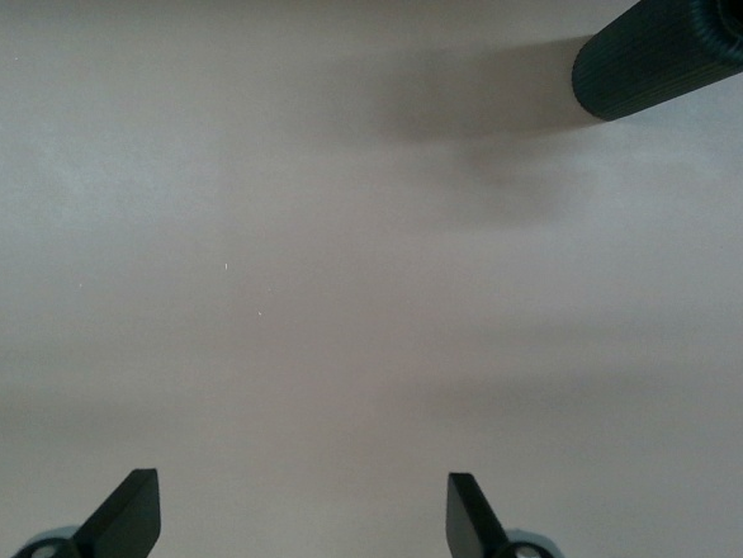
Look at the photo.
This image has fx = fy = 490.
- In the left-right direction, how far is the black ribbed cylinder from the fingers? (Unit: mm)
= right: 275
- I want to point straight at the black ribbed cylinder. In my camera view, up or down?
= up
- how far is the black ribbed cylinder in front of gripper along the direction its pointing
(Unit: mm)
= 247
